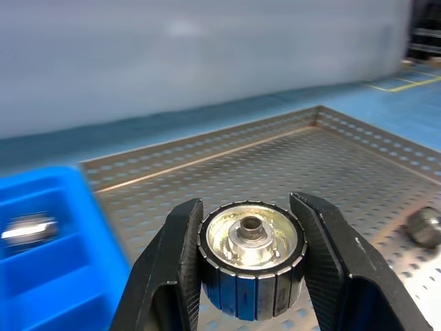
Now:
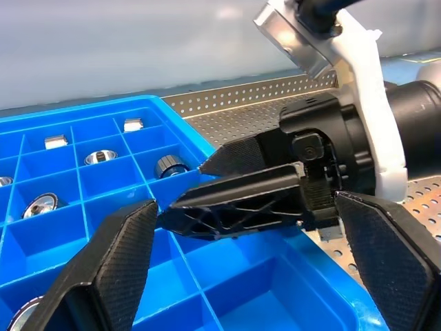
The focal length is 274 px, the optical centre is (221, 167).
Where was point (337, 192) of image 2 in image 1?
on the gripper
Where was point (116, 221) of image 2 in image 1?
on the gripper
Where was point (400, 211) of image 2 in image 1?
on the gripper
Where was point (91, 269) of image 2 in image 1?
on the gripper
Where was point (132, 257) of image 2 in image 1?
on the gripper
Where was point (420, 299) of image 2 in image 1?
on the gripper
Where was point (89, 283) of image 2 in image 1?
on the gripper
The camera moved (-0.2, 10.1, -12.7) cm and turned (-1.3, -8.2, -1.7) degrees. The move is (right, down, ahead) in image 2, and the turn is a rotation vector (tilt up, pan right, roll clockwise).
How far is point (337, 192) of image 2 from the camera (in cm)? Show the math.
Match in image 1: it moves with the camera, so can't triangulate
Estimated depth ≈ 10.0 cm
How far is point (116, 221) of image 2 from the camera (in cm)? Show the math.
Match in image 1: it moves with the camera, so can't triangulate
Estimated depth ≈ 7.8 cm
